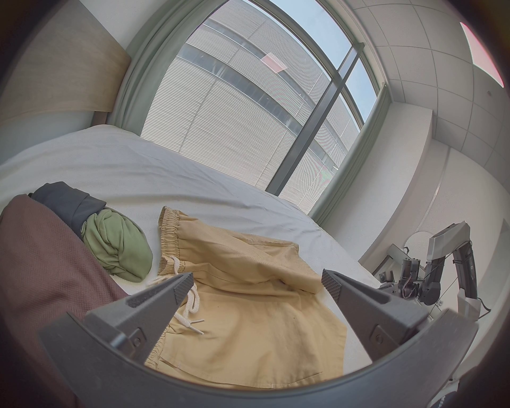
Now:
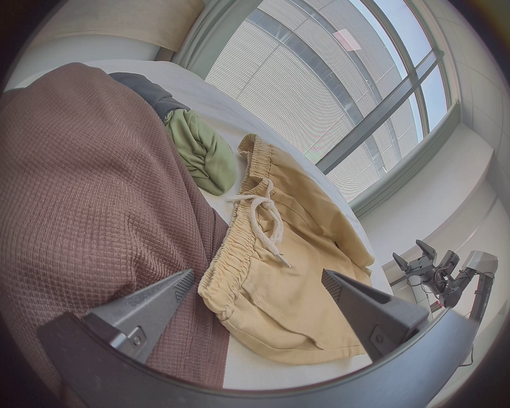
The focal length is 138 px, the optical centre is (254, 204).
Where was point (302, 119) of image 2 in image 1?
[242, 150]
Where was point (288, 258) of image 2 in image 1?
[210, 321]
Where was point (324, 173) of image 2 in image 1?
[276, 193]
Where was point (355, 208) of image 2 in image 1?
[317, 215]
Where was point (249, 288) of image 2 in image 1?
[165, 357]
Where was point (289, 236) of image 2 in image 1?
[212, 299]
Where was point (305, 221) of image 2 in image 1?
[226, 280]
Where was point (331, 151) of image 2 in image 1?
[278, 171]
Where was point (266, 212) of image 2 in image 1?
hidden
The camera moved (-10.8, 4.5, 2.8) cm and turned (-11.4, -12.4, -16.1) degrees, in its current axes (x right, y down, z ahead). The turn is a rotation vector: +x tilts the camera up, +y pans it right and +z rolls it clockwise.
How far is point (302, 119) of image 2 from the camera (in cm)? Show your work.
In image 1: (242, 150)
Lens distortion: too large to triangulate
Depth by eye ≈ 103.6 cm
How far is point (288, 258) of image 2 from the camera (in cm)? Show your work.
In image 1: (210, 321)
Lens distortion: too large to triangulate
Depth by eye ≈ 16.7 cm
